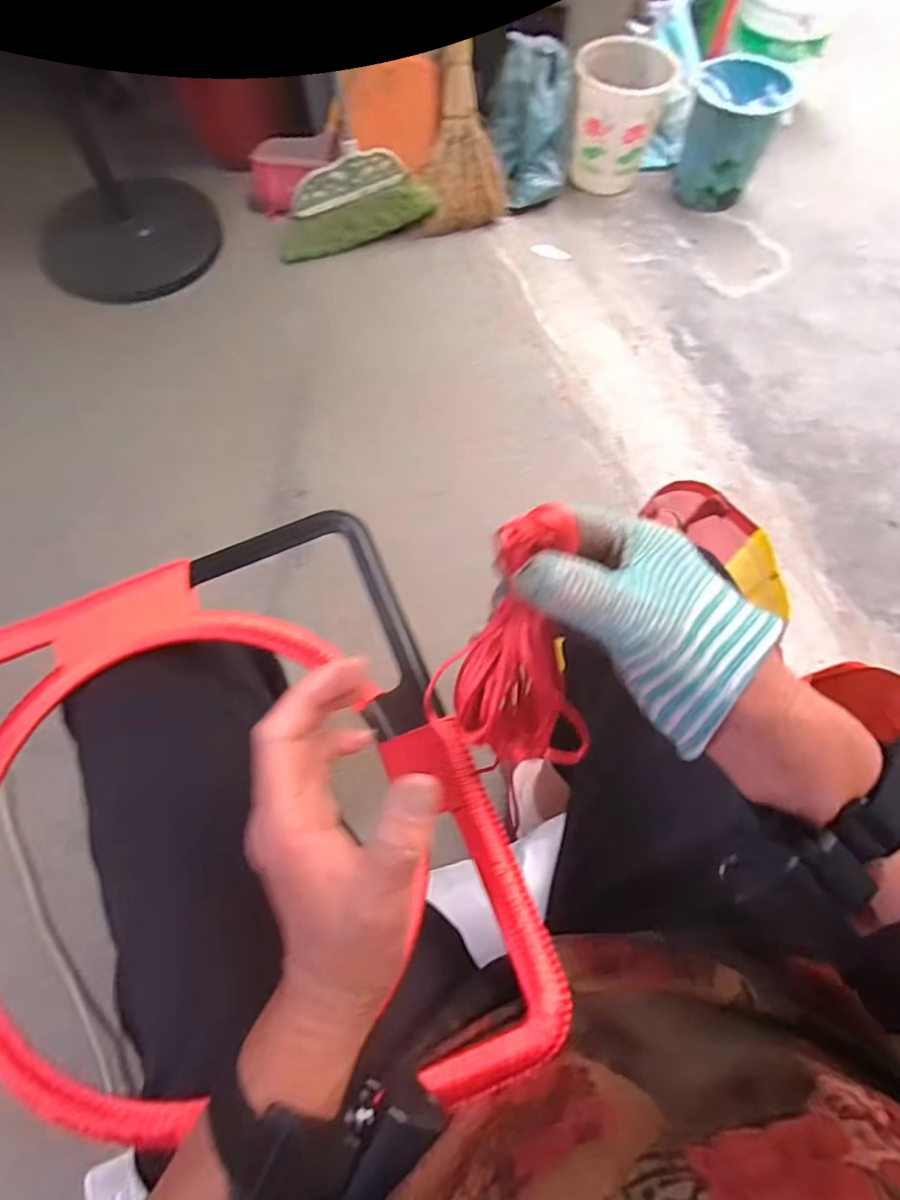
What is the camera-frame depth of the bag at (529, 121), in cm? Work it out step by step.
Edge pixels: (535, 36), (522, 212)
Actual size across the line of sight ≈ 41.2 cm
Size in pixels = √((535 - 522)² + (212 - 36)²) = 176 px
Focal length ≈ 570 px
Depth = focal length · actual size / size in pixels = 570 · 41.2 / 176 = 133.4 cm
